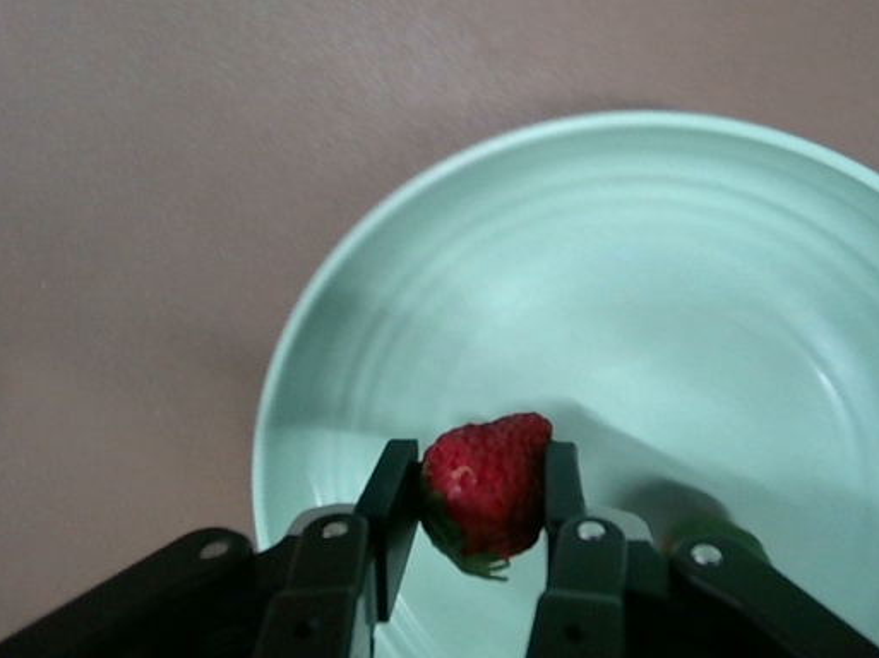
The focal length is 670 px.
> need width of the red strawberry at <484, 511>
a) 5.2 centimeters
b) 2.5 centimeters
b)
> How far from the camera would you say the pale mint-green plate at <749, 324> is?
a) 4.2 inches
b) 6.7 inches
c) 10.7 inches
b)
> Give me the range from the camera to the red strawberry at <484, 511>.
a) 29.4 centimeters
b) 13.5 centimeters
b)
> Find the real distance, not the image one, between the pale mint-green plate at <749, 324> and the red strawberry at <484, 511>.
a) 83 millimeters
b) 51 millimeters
a)
